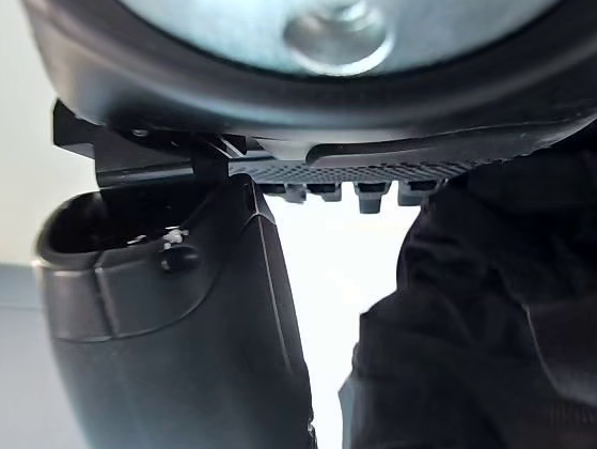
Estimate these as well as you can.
**What's the z-distance of point x=145, y=8 from the camera in millimeters?**
46 mm

**What's the z-distance of point x=472, y=134 from the camera in millimeters?**
62 mm

**What's the z-distance of point x=264, y=313 from the camera in millimeters?**
69 mm

**What's the z-distance of point x=541, y=130 from the camera in millimeters?**
62 mm

**What's the z-distance of point x=241, y=321 from the camera in millimeters?**
63 mm

